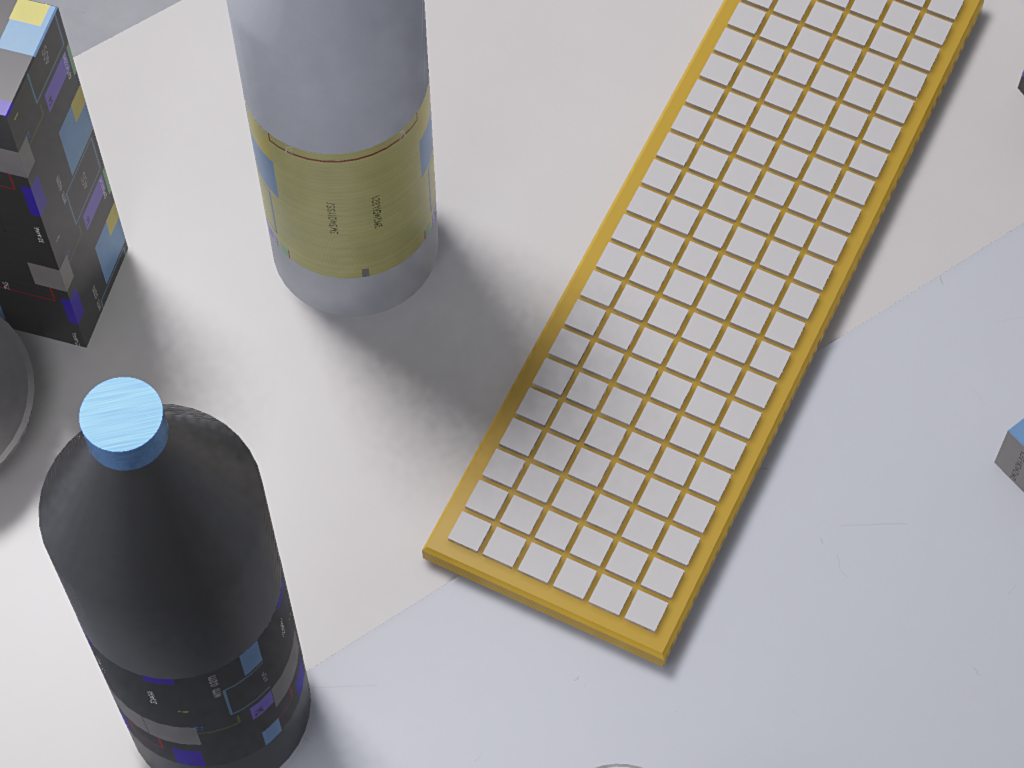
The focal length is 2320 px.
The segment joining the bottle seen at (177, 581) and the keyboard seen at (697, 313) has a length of 40.0 centimeters.
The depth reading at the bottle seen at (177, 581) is 88.0 centimeters.
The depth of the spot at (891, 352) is 119.9 centimeters.
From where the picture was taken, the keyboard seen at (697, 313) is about 119.4 centimeters away.
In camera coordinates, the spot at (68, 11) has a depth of 218.4 centimeters.
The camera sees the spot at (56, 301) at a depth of 116.1 centimeters.
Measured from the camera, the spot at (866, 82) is 125.6 centimeters away.
